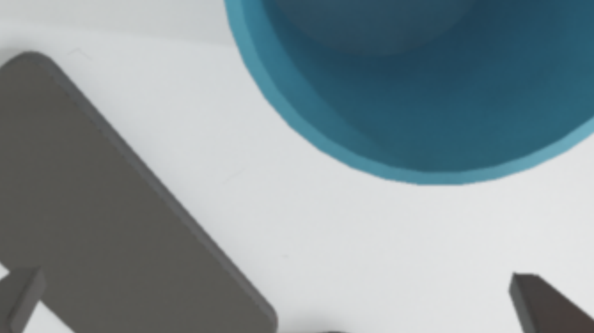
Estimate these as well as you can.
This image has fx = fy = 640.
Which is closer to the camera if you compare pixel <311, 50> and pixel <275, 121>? It looks like pixel <311, 50> is nearer.
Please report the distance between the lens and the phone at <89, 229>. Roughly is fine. Depth: 24 centimetres.
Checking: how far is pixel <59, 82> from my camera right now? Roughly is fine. Roughly 22 centimetres from the viewpoint.
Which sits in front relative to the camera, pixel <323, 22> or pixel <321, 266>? Pixel <323, 22>, it seems.
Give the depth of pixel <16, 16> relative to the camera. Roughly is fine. 22 centimetres.
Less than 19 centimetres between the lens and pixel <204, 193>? No.
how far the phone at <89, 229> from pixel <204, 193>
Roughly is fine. Approximately 4 centimetres.
